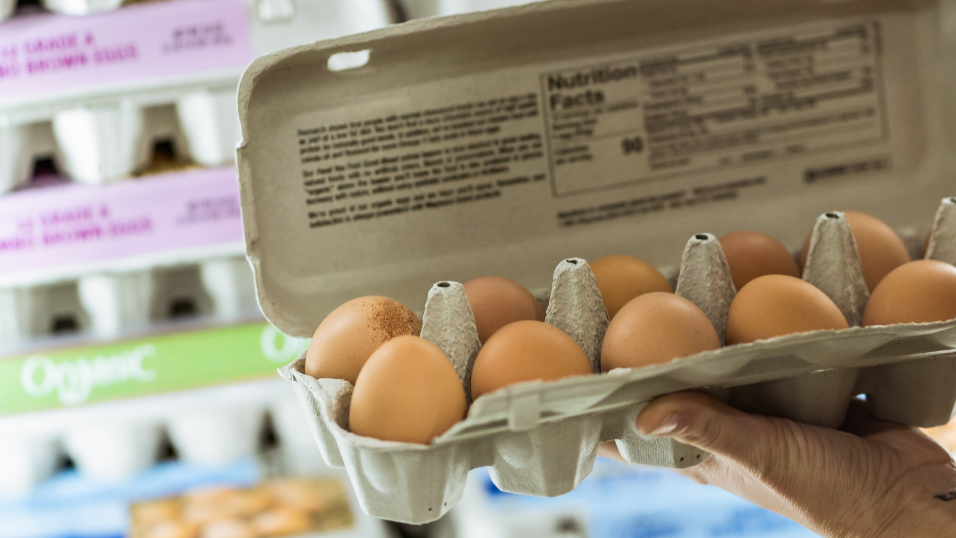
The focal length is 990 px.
- the brown egg at pixel (526,357) distance from lens: 13.7 inches
